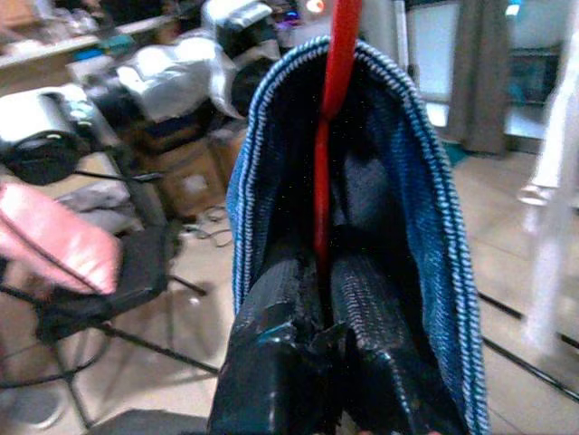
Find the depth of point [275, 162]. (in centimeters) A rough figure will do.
about 8 centimeters
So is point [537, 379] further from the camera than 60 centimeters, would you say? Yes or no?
yes
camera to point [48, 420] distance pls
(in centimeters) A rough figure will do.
about 105 centimeters
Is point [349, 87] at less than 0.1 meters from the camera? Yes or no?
yes
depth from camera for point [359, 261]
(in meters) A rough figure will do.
about 0.08 meters
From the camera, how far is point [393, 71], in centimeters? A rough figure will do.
about 7 centimeters
